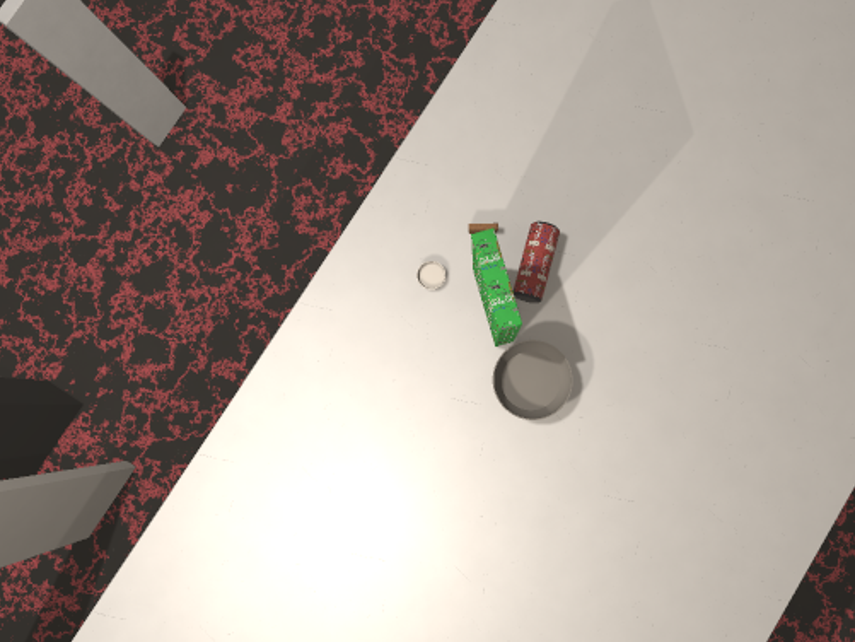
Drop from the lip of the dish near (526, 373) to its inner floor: 4cm
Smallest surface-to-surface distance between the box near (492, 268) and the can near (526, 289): 2cm
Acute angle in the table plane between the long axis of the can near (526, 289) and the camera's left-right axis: 74°
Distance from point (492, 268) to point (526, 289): 19cm
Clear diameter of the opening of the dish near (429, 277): 5cm
